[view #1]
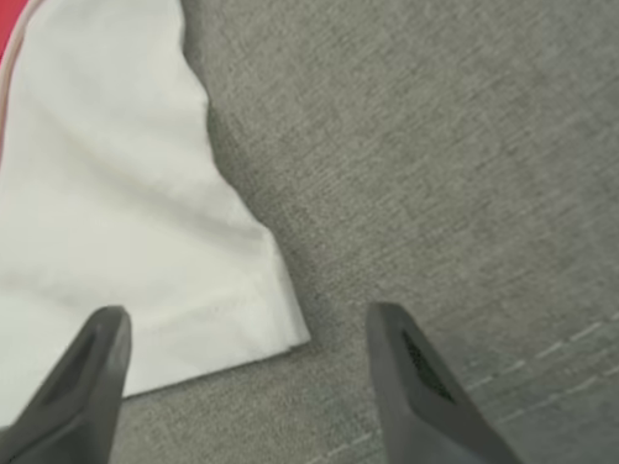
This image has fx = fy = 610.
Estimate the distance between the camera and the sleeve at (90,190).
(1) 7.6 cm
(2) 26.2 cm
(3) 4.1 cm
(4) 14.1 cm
4
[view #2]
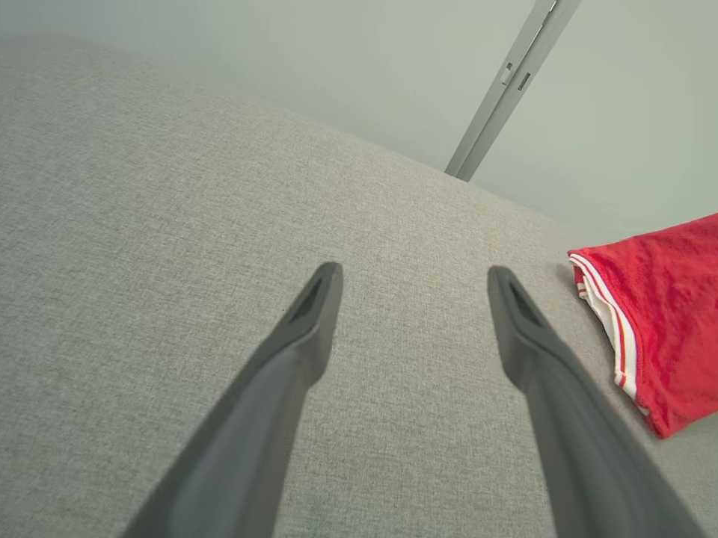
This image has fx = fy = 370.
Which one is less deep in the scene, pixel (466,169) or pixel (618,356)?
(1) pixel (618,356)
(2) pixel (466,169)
1
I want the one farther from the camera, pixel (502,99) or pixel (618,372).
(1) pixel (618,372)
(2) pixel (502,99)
2
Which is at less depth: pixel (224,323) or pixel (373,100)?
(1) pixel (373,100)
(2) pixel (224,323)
2
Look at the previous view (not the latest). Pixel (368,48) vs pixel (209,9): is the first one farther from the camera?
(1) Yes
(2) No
2
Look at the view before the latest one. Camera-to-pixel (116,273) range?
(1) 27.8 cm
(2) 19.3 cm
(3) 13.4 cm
3
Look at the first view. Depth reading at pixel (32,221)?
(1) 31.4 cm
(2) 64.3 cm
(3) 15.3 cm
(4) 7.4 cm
3
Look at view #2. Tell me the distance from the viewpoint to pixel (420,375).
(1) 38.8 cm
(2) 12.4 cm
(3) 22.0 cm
3
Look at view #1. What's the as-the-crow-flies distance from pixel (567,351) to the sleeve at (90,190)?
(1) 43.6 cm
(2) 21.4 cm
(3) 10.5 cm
3
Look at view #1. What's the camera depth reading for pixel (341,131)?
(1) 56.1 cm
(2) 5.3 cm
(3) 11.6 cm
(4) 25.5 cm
3
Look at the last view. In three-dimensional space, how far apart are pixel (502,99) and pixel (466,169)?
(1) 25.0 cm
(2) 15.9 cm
2
